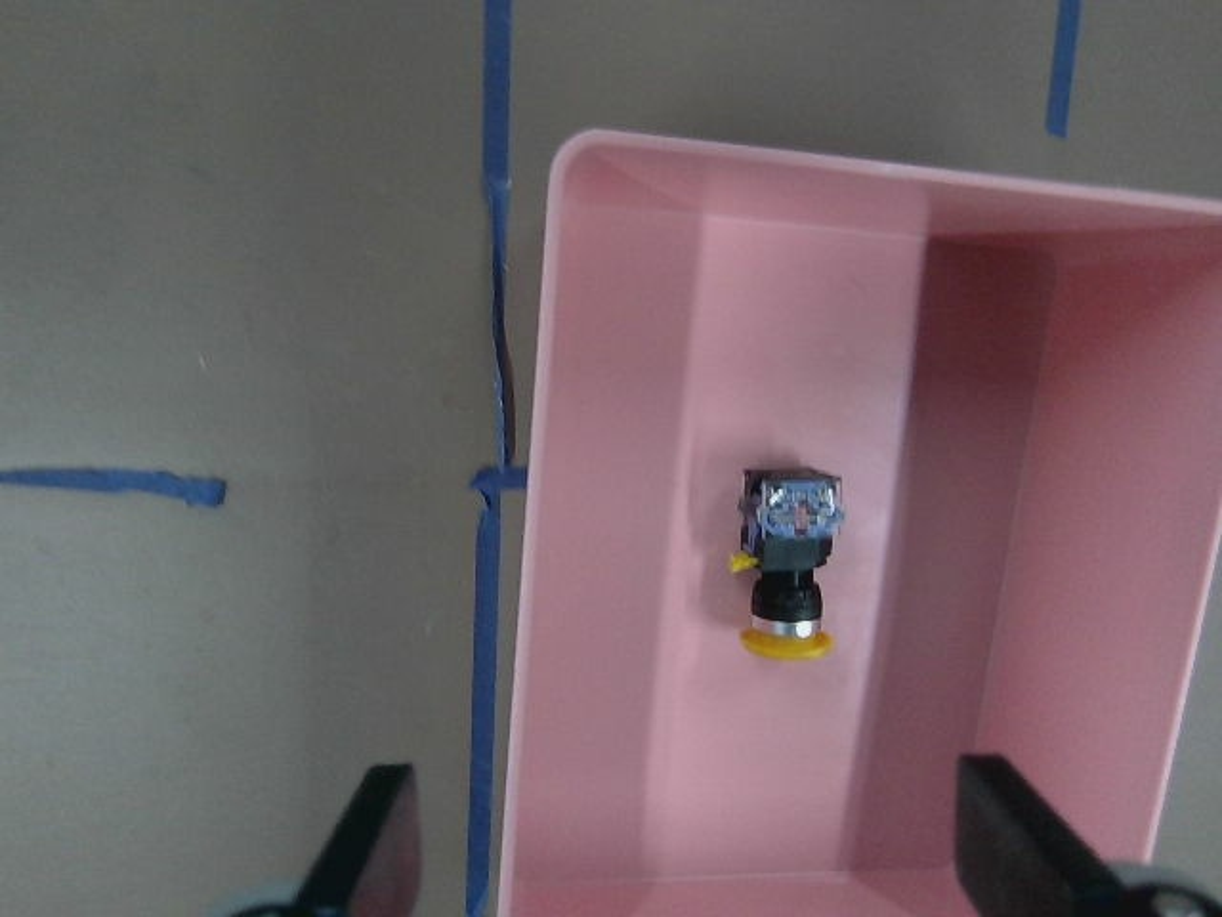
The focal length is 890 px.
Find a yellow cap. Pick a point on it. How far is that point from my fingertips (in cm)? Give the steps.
Where the fingertips would meet: at (680, 781), depth ≈ 16.0 cm
Yellow cap: at (766, 644), depth ≈ 36.0 cm
Forward = object depth − fingertip depth = 36.0 − 16.0 = 20.0 cm
Right of the fingertips ≈ 5.0 cm
Down from the fingertips ≈ 1.7 cm
Distance = √(forward² + right² + down²) = √(20.0² + 5.0² + 1.7²) = 20.7 cm
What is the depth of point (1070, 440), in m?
0.37
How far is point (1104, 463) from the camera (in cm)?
35.7
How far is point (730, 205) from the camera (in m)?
0.33
